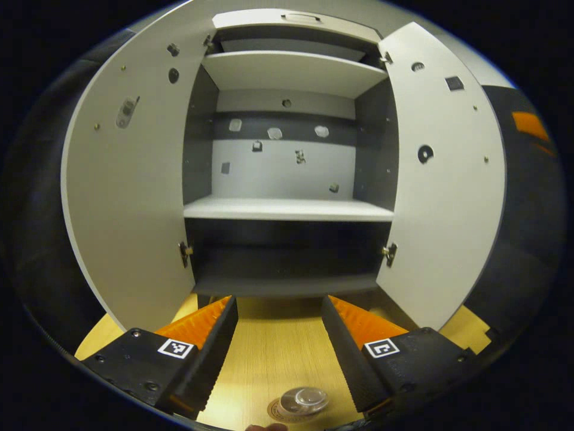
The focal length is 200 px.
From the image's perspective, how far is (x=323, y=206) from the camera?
429mm

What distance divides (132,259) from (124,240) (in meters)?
0.031

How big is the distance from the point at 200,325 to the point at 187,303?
0.444m

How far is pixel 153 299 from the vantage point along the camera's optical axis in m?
0.200

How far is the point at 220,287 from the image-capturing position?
0.360 metres

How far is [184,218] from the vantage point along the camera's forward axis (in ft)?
1.070

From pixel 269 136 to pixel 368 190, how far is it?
355 mm

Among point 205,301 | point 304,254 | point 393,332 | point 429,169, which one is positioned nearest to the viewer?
point 393,332

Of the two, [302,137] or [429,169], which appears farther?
[302,137]

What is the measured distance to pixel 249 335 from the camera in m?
0.349

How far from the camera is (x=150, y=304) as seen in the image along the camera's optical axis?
0.625 feet

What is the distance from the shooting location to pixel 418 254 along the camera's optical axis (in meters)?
0.283

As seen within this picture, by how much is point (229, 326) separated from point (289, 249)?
45.3 cm

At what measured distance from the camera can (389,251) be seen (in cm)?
36.7

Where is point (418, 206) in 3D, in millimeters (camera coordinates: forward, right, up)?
(295, 246, 19)

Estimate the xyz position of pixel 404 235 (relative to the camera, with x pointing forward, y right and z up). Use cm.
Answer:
(33.0, 23.6, -4.4)

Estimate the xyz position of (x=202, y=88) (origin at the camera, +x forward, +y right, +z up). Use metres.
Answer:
(0.351, -0.209, 0.369)

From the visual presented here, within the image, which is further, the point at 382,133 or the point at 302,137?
the point at 302,137

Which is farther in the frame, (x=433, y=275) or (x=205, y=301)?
(x=205, y=301)

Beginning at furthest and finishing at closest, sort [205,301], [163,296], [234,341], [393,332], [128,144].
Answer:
[205,301], [234,341], [163,296], [128,144], [393,332]

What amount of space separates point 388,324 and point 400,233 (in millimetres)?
307

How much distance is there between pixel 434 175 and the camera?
250mm

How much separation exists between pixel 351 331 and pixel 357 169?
0.585 m
